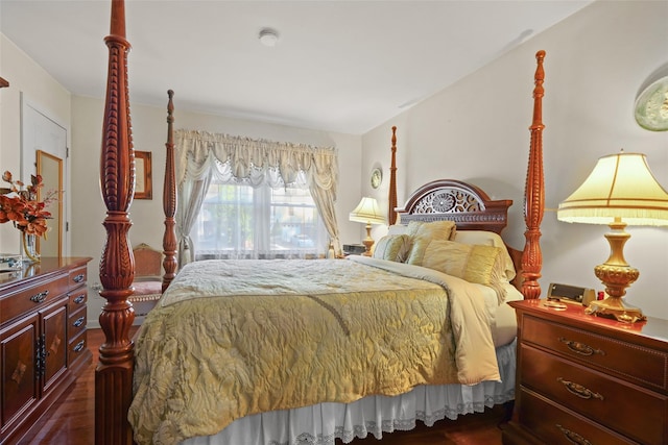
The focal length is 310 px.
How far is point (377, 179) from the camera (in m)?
4.422
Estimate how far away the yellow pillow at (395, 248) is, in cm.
273.6
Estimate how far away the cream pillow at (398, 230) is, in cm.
321.3
